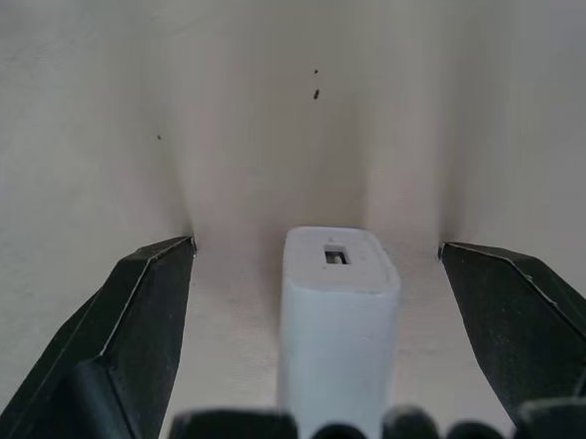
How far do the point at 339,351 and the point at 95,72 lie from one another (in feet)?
0.28

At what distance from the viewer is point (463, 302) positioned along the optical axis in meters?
0.09

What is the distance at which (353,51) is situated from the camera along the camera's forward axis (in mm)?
95

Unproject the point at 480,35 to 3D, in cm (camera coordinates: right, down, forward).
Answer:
(4.5, -4.4, 9.4)

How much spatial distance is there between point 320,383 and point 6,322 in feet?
0.32

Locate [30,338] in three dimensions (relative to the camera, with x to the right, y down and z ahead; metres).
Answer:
(-0.078, 0.036, 0.117)

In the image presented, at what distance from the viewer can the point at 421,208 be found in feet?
0.35

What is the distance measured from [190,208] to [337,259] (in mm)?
43

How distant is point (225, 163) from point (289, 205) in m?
0.02

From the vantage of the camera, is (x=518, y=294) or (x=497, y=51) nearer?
(x=518, y=294)

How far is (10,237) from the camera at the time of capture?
0.353 ft

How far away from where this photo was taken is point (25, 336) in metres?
0.12

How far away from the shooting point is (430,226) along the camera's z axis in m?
0.11

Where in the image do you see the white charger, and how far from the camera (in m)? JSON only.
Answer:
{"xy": [336, 323], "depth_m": 0.076}

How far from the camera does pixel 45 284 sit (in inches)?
4.41

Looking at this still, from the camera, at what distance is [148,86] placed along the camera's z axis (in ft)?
0.32

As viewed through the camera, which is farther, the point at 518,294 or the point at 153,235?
the point at 153,235
